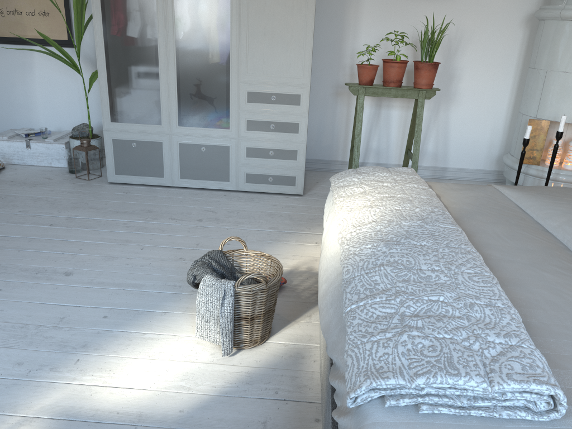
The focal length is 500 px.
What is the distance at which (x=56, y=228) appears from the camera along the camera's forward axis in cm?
286

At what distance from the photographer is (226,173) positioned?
3554 mm

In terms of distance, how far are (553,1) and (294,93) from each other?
1847 mm

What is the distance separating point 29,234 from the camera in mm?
2757

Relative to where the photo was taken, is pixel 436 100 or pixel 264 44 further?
pixel 436 100

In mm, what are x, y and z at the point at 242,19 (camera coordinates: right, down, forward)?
(-280, -1299, 3158)

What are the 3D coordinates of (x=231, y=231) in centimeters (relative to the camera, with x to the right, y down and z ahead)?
(-32, 5, 293)

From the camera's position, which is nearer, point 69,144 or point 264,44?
point 264,44

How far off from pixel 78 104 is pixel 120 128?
0.98 meters

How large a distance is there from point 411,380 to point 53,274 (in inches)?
77.9

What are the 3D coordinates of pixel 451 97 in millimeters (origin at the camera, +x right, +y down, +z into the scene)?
(1325, -1013, 3976)

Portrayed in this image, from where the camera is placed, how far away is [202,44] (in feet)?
18.1

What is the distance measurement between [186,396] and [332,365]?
0.58 meters

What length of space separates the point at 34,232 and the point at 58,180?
3.23ft

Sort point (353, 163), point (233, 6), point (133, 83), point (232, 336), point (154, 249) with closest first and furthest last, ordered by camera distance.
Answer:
point (232, 336)
point (154, 249)
point (233, 6)
point (353, 163)
point (133, 83)

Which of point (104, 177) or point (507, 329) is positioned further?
point (104, 177)

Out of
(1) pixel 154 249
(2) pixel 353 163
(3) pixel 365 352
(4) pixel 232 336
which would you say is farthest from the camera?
(2) pixel 353 163

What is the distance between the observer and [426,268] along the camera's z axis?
4.14ft

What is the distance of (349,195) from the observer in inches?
73.3

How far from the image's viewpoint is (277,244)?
2.80 metres

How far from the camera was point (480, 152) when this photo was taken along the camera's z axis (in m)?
4.13

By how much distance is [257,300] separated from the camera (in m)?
1.81

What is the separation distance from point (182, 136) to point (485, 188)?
83.1 inches
